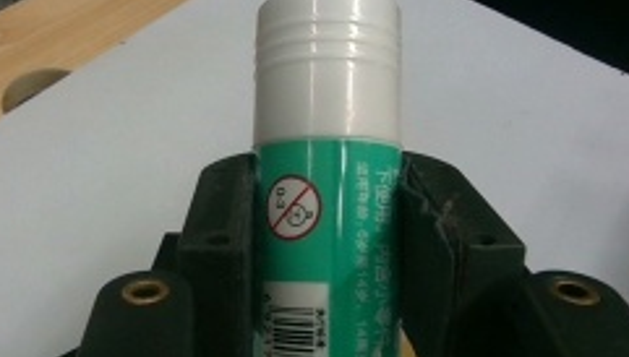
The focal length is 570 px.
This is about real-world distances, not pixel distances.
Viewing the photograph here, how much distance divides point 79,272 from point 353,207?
184mm

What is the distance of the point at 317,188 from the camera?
89mm

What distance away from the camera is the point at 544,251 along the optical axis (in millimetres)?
285

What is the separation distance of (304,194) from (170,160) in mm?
204

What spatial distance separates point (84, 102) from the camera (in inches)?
11.62

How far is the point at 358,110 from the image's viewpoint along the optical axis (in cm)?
8.8

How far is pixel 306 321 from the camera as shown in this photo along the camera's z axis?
8.9cm

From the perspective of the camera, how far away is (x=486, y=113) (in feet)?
1.122

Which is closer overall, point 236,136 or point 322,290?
point 322,290

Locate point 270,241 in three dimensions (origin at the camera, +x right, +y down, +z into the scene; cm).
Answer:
(-0.7, 1.0, 9.1)

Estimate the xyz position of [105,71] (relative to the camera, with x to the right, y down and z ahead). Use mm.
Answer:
(-118, -60, 313)

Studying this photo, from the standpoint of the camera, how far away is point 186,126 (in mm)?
297

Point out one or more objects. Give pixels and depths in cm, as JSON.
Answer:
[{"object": "glue stick", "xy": [327, 233], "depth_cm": 9.0}]

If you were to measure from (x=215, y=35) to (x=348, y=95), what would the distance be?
0.278 meters

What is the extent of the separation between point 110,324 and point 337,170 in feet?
0.133

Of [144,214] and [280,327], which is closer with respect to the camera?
[280,327]

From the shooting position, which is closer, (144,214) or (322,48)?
(322,48)

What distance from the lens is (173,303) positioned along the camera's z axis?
0.068m
